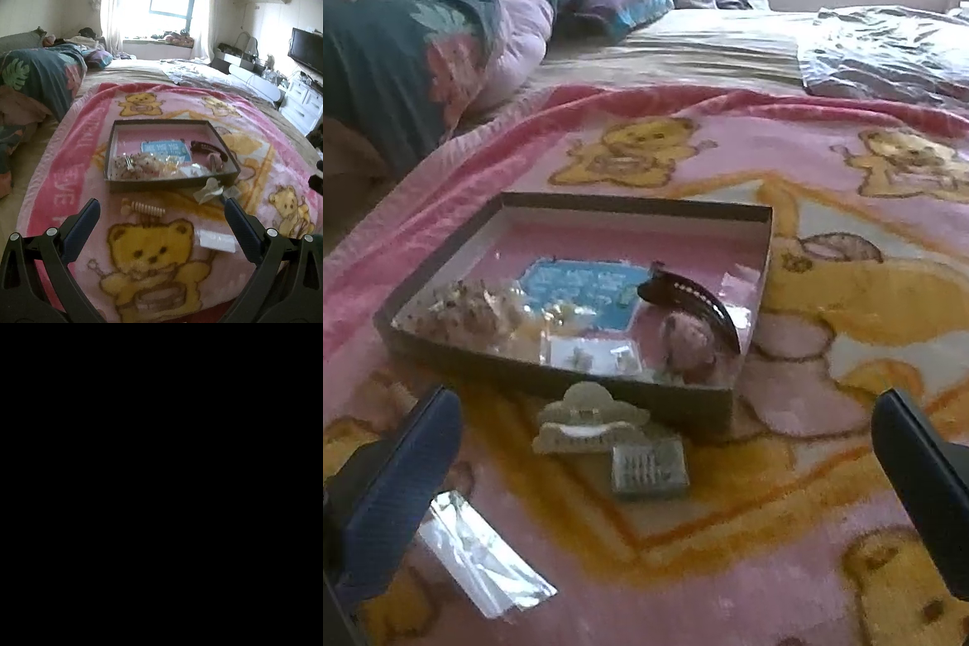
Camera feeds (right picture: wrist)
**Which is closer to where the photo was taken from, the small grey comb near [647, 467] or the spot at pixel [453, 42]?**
small grey comb near [647, 467]

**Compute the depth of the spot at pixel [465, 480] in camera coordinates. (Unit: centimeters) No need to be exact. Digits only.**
30

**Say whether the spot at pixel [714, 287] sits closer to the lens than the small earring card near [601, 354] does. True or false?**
False

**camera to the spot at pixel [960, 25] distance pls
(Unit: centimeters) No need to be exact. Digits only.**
126

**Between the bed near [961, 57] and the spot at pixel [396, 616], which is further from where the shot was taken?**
bed near [961, 57]

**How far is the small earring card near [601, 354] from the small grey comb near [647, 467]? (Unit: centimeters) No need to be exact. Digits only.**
10

